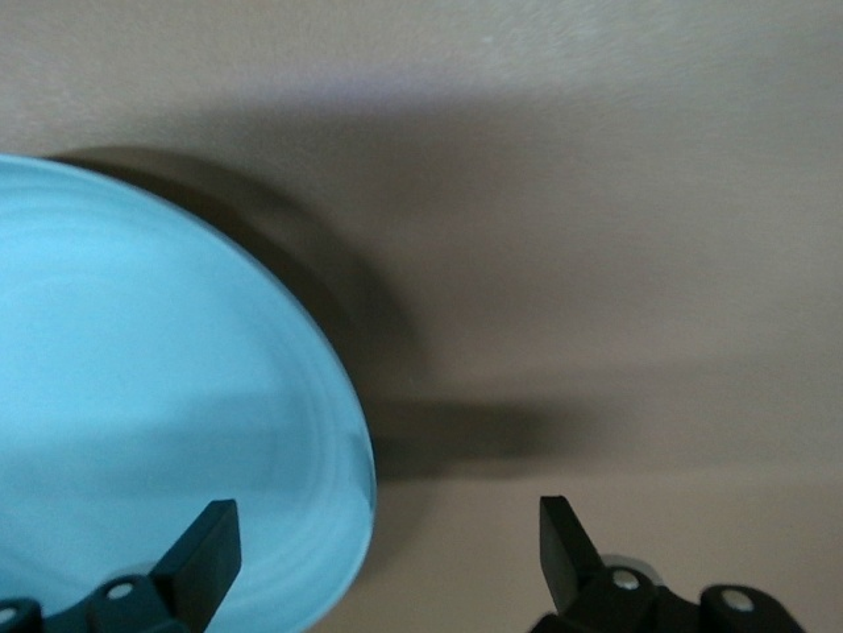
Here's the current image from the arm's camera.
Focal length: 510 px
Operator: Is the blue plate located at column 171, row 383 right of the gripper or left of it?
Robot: My answer: left.
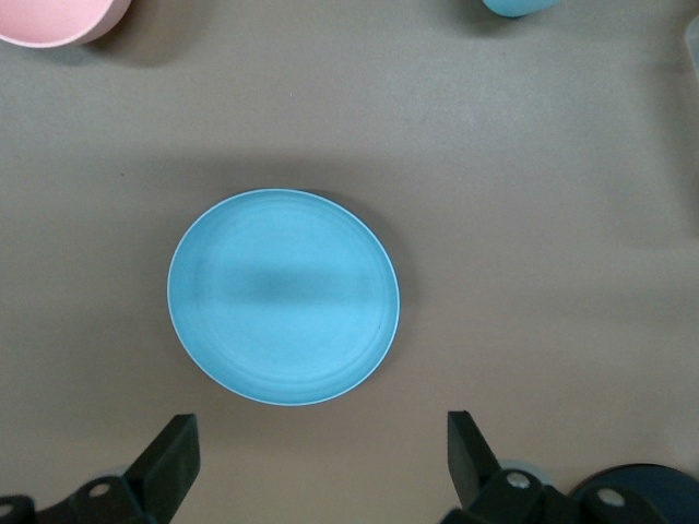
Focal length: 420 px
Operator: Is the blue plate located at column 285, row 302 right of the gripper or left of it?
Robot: My answer: left.
